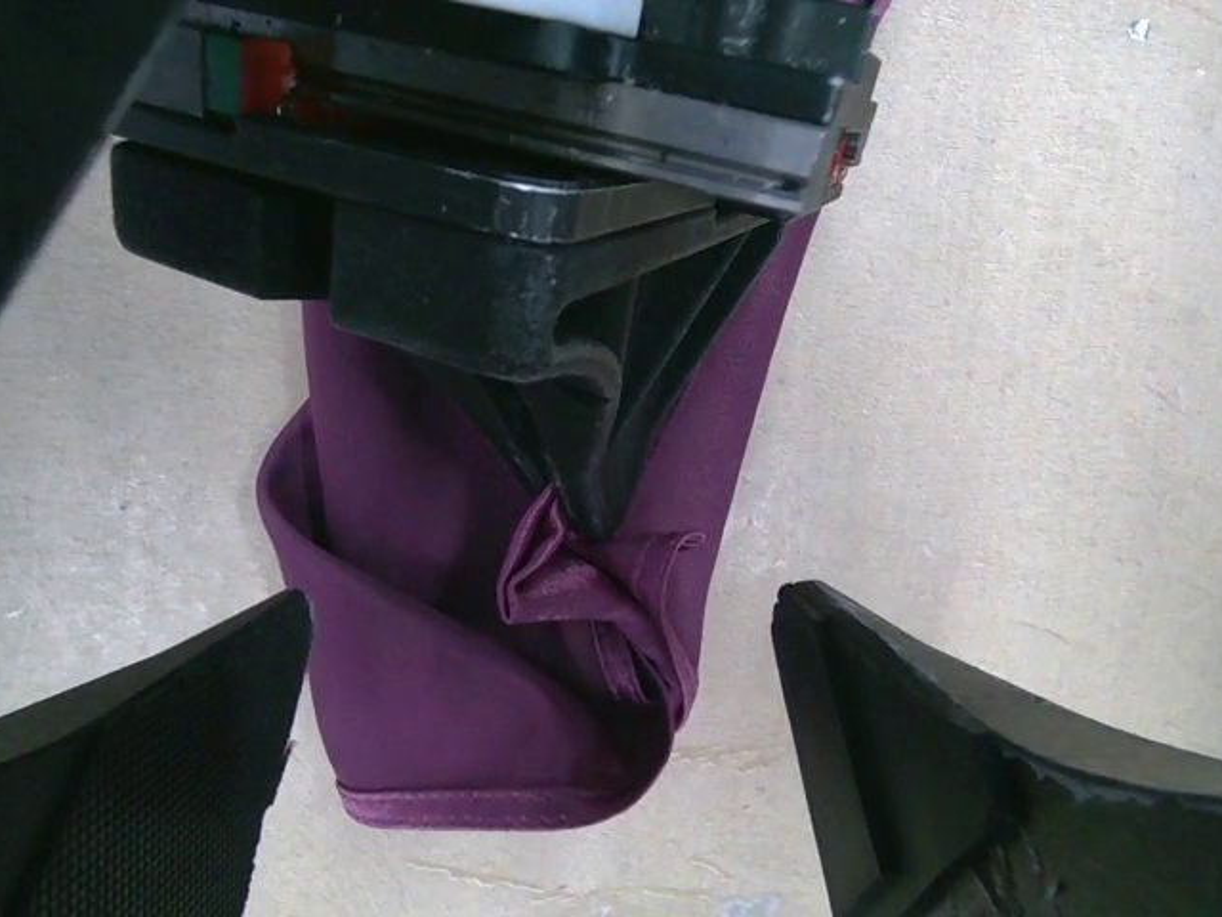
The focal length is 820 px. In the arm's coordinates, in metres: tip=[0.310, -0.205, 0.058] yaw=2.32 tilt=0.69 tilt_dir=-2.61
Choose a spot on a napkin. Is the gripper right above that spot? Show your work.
Napkin: pixel (426, 650)
Where the gripper would land: (549, 589)
Offset right in the picture ≈ -0.024 m
Offset up in the picture ≈ -0.015 m
Picture right, in the arm's axes = (cos(yaw), sin(yaw)) = (cos(2.32), sin(2.32)) = (-0.681, 0.732)
Picture up, in the arm's axes = (-sin(yaw), cos(yaw)) = (-0.732, -0.681)
Move = offset right × picture right + offset up × picture up = -0.024 × (-0.681, 0.732) + (-0.015) × (-0.732, -0.681) = (0.027, -0.007) m
New position = tip + move = (0.310, -0.205) + (0.027, -0.007) = (0.337, -0.212) m
Length of the move = √(0.027² + (-0.007)²) = 0.028 m
Lined up (within 0.02 m)? 0.028 ≥ 0.02, so no
